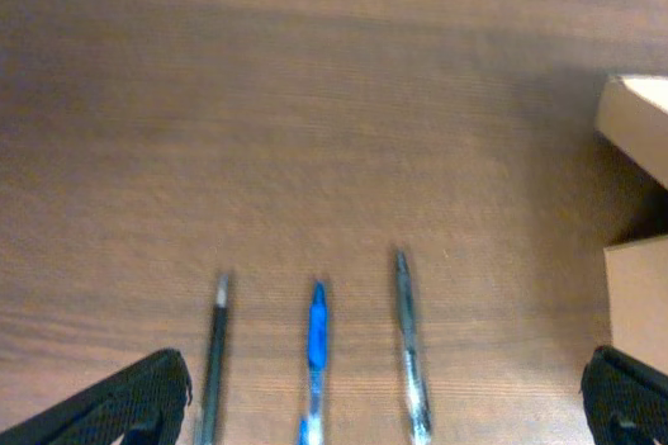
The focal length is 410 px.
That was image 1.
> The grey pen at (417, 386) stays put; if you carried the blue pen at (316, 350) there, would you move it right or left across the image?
right
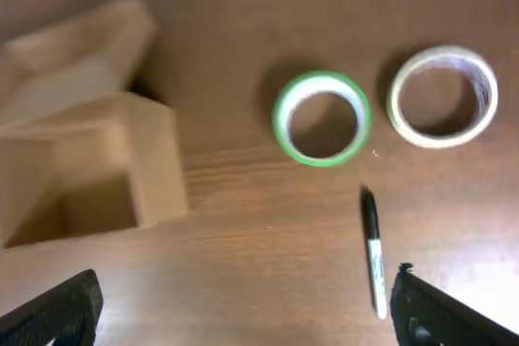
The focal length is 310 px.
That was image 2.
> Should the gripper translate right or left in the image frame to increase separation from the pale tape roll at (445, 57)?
left
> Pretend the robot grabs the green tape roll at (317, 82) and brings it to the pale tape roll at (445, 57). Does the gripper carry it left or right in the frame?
right
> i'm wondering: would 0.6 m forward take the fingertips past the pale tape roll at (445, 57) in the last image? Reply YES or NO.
YES
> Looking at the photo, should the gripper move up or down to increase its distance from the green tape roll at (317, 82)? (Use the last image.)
down
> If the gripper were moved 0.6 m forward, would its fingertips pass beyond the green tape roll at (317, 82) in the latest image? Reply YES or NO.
YES
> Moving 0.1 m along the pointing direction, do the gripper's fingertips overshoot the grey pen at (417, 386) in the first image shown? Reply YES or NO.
NO
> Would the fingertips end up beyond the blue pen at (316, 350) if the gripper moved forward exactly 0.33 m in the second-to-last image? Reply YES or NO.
YES
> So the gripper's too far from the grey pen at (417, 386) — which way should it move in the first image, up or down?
down
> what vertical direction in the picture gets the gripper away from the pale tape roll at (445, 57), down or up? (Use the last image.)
down
